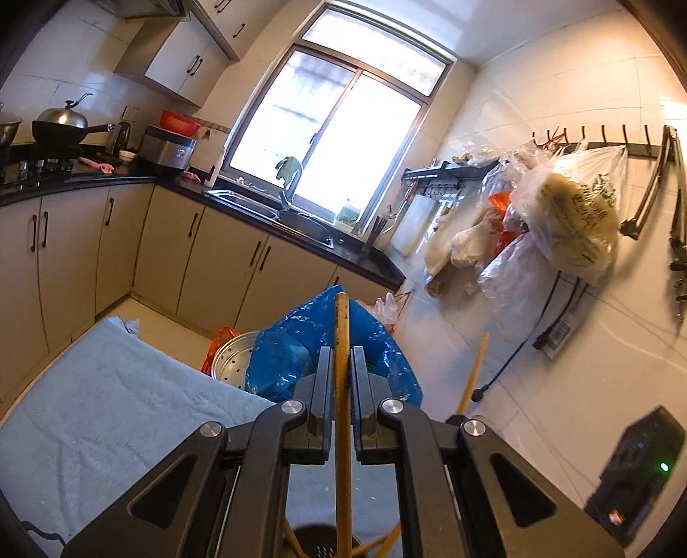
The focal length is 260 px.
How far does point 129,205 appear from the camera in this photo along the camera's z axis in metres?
0.918

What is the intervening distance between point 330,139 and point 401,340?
1415 millimetres

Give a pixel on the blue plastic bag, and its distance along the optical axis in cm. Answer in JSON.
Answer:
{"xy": [292, 348], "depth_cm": 61.5}

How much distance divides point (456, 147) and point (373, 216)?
29.10 inches

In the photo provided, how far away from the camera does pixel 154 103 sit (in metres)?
1.078

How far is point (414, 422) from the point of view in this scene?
0.066 metres

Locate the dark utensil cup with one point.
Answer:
(316, 543)

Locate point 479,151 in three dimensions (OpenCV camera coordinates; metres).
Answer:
(0.480, -0.472, 0.745)

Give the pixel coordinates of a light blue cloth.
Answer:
(107, 412)

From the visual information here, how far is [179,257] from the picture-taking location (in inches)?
47.93

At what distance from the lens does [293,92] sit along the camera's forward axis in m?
1.531

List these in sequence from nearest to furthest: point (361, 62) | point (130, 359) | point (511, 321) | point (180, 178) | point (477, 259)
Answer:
point (130, 359), point (511, 321), point (477, 259), point (180, 178), point (361, 62)

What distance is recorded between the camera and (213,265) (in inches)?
49.01

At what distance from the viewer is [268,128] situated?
5.288ft

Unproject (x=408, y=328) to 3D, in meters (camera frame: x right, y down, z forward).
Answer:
(0.283, 0.181, 1.097)

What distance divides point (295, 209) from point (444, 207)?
0.888 metres

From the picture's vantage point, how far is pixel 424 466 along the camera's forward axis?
0.161 feet

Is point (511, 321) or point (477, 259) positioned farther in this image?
point (477, 259)

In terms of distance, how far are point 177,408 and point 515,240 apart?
2.396 ft

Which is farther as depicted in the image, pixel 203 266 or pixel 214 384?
pixel 203 266

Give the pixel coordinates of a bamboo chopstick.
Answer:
[341,326]
